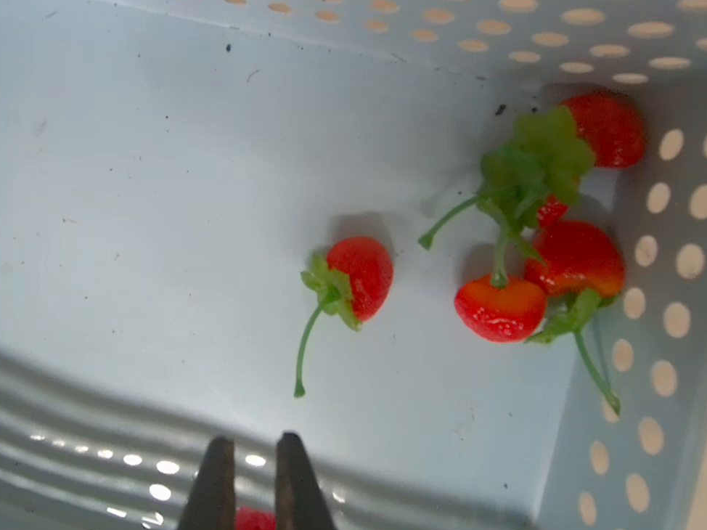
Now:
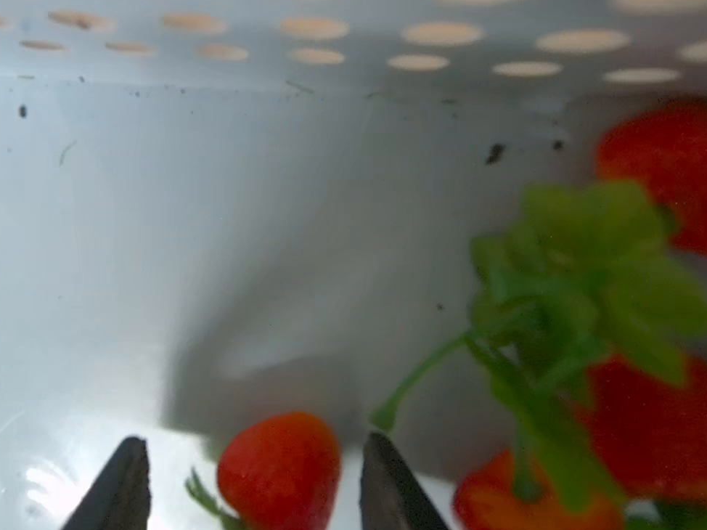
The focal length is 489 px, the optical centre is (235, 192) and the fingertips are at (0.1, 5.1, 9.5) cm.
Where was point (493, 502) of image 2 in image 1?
[479, 291]
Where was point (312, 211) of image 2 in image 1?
[395, 130]
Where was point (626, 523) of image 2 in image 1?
[550, 307]
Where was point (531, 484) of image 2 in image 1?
[501, 277]
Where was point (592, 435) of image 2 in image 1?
[538, 248]
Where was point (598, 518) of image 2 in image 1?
[535, 297]
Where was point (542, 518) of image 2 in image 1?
[506, 294]
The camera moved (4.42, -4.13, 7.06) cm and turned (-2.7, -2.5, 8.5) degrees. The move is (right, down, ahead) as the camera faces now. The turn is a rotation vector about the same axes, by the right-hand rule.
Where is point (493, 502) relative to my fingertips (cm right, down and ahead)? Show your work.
Match in image 1: (479, 291)
Lens distortion: small
Corrected for the turn = (479, 291) rotated by (2.7, 2.5, -8.5) degrees = (515, 230)
Parallax in y = 230 - 502 = -272 px
Pixels from centre = 230 - 192 = 38 px
Depth = (focal length × move down - pixels from centre × move ahead) / parallax = (489 × (-4.13) - 38 × 7.06) / (-272) = (-2019.57 - 268.28) / (-272) = -2287.85 / (-272) = 8.4 cm
Right of the camera ≈ 4.4 cm
Down from the camera ≈ 5.0 cm
Offset = (right, down, depth) - fingertips = (4.4, 5.0, 8.4) - (0.1, 5.1, 9.5) = (4.3, -0.1, -1.1) cm
Between the fingers? maybe
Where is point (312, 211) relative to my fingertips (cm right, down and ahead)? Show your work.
Match in image 1: (395, 130)
Lens distortion: small
Corrected for the turn = (395, 130) rotated by (2.7, 2.5, -8.5) degrees = (407, 80)
Parallax in y = 80 - 211 = -131 px
Pixels from centre = 80 - 192 = -112 px
Depth = (focal length × move down - pixels from centre × move ahead) / parallax = (489 × (-4.13) - (-112) × 7.06) / (-131) = (-2019.57 - (-790.72)) / (-131) = -1228.85 / (-131) = 9.4 cm
Right of the camera = (x - centre x) × depth / focal length = (312 - 235) × 9.4 / 489 = 1.5 cm
Down from the camera = (y - centre y) × depth / focal length = (211 - 192) × 9.4 / 489 = 0.4 cm
Offset = (right, down, depth) - fingertips = (1.5, 0.4, 9.4) - (0.1, 5.1, 9.5) = (1.4, -4.7, -0.1) cm
Between the fingers? no
